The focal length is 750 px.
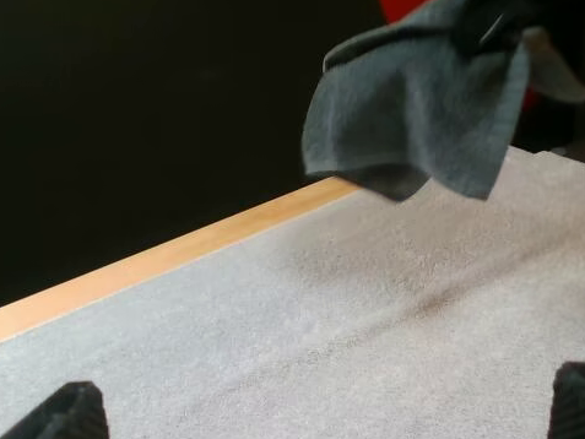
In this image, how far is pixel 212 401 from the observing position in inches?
21.93

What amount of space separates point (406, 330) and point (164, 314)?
21.4 cm

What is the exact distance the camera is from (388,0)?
1523 millimetres

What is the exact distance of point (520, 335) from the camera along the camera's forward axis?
22.70 inches

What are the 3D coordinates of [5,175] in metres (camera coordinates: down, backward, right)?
(-0.067, -1.163, -0.442)

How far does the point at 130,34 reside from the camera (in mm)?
1216

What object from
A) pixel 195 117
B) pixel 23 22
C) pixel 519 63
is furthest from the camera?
pixel 195 117

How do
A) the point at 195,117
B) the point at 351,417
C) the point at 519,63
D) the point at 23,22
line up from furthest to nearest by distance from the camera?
the point at 195,117 > the point at 23,22 > the point at 351,417 > the point at 519,63

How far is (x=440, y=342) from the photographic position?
58.0 centimetres

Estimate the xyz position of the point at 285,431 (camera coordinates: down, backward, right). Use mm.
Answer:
(148, -520, -5)

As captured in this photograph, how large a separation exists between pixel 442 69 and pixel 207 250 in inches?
14.03

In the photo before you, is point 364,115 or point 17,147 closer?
point 364,115

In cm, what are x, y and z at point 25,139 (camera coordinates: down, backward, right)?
(-12.4, -116.5, -41.2)

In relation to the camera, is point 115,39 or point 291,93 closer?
point 115,39

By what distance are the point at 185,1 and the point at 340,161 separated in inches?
32.87

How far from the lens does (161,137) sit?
1295 mm

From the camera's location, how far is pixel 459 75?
1.516 ft

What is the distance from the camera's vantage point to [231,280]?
69.2cm

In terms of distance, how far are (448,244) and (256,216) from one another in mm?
214

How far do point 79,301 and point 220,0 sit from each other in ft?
2.438

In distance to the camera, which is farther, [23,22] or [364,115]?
[23,22]

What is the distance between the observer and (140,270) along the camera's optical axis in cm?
73.1
